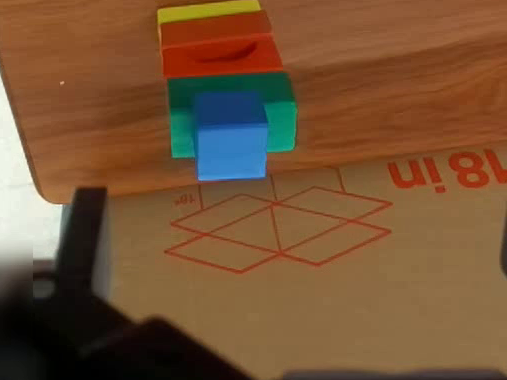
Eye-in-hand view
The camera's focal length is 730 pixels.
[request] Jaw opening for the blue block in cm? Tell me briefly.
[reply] The blue block measures 3.2 centimeters across.
